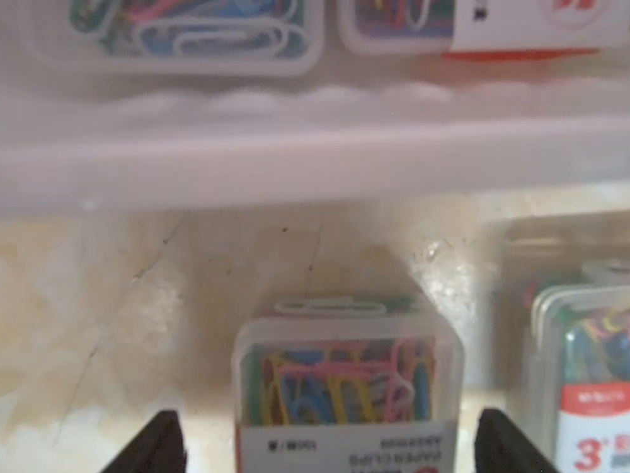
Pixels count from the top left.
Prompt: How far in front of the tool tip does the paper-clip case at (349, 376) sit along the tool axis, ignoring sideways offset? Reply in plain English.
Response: The forward offset of the paper-clip case at (349, 376) from the gripper's fingertips along the gripper's pointing direction is 0.2 in.

